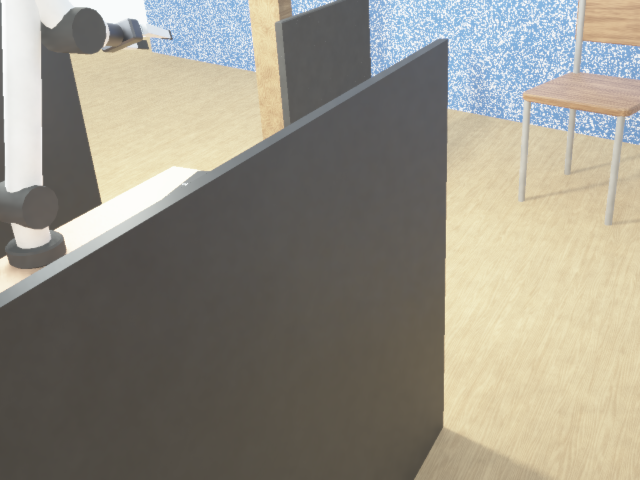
From the lens, pixel (0, 241) is about 6 feet away.
Of pixel (24, 201) and pixel (425, 406), the lower depth value goes to pixel (24, 201).
Pixel (43, 58) and pixel (22, 253) differ in depth, and the closer of them is pixel (22, 253).
Between pixel (0, 202) and pixel (509, 42), the one that comes first in depth is pixel (0, 202).
The direct distance between pixel (0, 241) and pixel (24, 201) works out to 2 feet.
